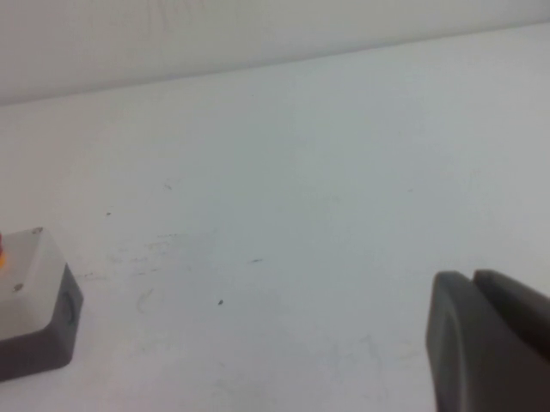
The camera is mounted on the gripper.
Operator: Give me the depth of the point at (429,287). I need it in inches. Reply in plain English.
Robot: Relative to the camera, the point at (429,287) sits at a depth of 13.1 inches.
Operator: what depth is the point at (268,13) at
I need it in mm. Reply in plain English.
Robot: The depth of the point at (268,13) is 671 millimetres.
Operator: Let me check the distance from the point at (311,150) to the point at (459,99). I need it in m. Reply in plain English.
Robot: The point at (311,150) and the point at (459,99) sit about 0.172 metres from each other.
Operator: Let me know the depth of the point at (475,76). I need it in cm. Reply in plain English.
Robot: In this image, the depth of the point at (475,76) is roughly 59.1 centimetres.
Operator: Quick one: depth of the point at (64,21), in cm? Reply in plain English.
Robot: Measured from the camera, the point at (64,21) is 65.3 centimetres away.
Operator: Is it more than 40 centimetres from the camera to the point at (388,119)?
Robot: Yes
